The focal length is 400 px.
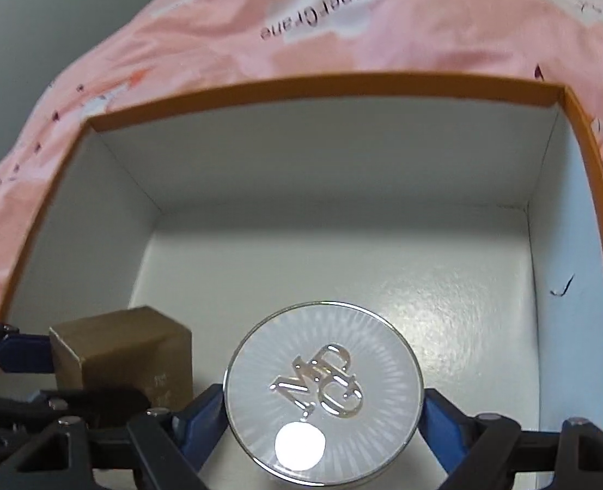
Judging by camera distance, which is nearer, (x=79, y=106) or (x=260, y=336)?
(x=260, y=336)

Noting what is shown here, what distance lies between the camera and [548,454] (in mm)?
72

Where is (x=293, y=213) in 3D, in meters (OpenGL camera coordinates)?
(-0.006, 0.023, -0.301)

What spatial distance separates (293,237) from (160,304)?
112mm

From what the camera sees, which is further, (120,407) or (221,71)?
(221,71)

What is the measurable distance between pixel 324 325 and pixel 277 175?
0.524 feet

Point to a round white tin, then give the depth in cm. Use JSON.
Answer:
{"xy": [323, 394], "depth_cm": 12.4}

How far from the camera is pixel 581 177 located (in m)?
0.16

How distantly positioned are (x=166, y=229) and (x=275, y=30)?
0.32 m

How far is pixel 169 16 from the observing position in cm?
53.0

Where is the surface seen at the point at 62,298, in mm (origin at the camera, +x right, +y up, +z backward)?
(-153, -29, -230)

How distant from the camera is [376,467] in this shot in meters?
0.11

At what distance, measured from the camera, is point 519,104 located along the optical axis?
7.20 inches

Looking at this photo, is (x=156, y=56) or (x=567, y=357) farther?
(x=156, y=56)

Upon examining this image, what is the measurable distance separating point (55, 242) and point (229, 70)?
0.934 feet

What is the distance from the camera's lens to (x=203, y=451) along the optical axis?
0.10m

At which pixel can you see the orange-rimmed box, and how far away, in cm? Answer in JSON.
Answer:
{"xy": [598, 176], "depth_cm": 13.9}

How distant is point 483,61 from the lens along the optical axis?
1.072ft

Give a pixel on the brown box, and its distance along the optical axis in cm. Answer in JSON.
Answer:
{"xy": [130, 356], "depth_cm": 15.8}

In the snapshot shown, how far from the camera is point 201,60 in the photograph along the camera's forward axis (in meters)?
0.46
